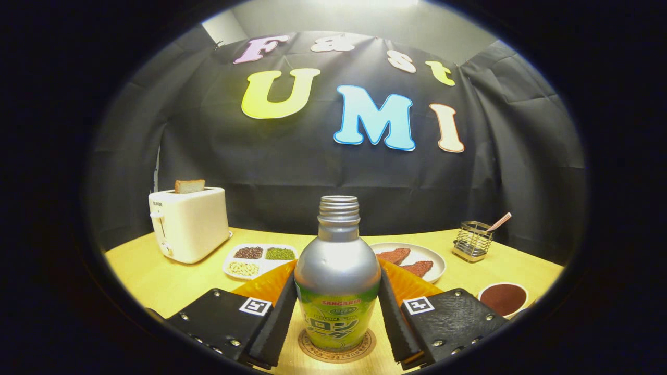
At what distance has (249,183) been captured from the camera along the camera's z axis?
53.2 cm

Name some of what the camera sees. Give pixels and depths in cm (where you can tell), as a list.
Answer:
- cup (503, 298)
- tabletop (157, 282)
- wire basket (472, 240)
- round coaster (337, 356)
- plate (435, 262): 30.4 cm
- bottle (338, 282): 8.9 cm

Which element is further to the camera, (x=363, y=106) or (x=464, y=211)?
(x=464, y=211)

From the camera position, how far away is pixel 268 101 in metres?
0.51

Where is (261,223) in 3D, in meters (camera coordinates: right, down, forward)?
(-0.271, 0.120, 0.552)

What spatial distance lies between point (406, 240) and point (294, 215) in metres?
0.38

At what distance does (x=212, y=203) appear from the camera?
31.3 centimetres

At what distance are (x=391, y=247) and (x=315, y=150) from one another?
415mm

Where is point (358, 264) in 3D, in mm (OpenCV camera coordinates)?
(13, 51, 98)

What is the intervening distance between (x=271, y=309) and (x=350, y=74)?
0.83 meters

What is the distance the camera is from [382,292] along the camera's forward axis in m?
0.10

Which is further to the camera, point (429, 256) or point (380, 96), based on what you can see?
point (380, 96)

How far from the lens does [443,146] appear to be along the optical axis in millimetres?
638

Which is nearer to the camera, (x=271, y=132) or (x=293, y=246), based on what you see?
(x=293, y=246)

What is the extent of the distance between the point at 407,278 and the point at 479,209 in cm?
94.3

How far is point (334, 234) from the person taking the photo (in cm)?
10.4

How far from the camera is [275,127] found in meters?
0.53

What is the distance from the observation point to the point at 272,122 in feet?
1.72
